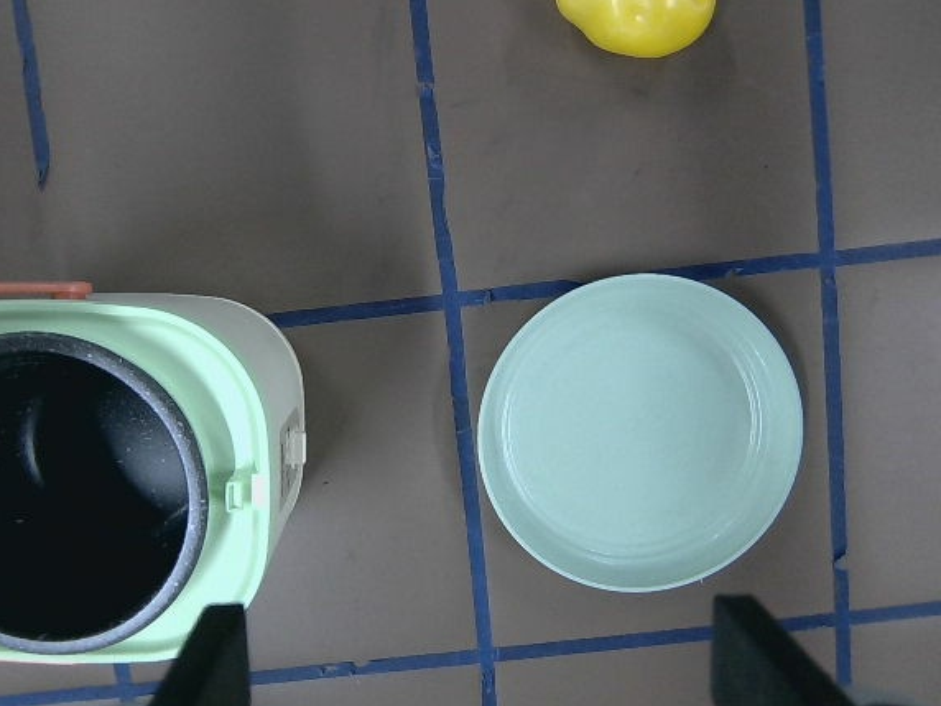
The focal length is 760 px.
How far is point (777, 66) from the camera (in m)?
0.47
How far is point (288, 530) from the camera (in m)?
0.50
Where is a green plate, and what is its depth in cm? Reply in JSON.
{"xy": [639, 436], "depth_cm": 48.5}
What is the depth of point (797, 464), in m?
0.48
